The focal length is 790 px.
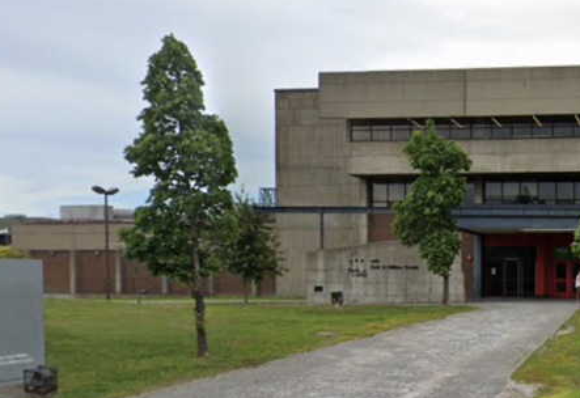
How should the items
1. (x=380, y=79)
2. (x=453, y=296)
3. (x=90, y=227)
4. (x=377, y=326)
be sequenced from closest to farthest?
(x=377, y=326)
(x=453, y=296)
(x=380, y=79)
(x=90, y=227)

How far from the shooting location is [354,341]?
23213 mm

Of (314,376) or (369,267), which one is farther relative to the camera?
(369,267)

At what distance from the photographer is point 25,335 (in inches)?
594

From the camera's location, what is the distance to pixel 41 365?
14.1 m

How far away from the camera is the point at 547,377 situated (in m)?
15.3

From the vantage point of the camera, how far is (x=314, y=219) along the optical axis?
56506mm

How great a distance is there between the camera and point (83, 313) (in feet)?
106

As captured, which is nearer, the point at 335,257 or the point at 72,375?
the point at 72,375

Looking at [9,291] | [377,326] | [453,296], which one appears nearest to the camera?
[9,291]

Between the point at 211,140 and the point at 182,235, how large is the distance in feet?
7.79

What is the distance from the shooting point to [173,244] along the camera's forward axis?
1935 cm

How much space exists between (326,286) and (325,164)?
16.0 metres

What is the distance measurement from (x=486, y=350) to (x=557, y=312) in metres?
13.8

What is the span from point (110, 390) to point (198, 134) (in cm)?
656

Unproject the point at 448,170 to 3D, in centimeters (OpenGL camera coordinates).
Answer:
(780, 138, -3869)

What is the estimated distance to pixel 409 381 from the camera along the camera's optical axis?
15.8 m

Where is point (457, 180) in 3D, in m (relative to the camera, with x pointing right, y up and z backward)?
(8.25, 0.94, -38.65)

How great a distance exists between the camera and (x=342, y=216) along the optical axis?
182 feet

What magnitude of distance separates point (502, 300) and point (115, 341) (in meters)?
26.5

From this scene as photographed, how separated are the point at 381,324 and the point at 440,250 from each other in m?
9.52

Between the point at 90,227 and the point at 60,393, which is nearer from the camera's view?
the point at 60,393

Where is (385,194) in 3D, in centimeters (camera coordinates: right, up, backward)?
(647, 30, -5334)
